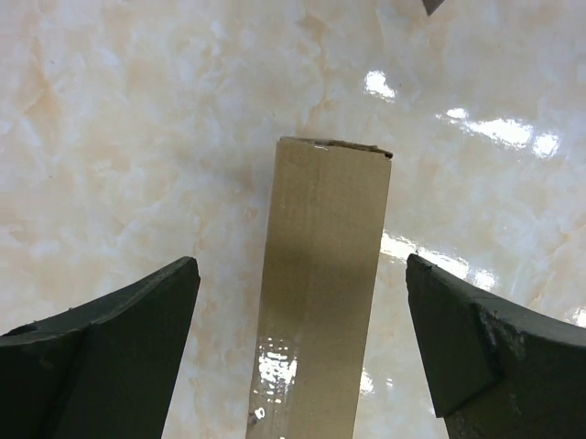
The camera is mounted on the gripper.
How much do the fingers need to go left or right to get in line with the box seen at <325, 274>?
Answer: right by 12 millimetres
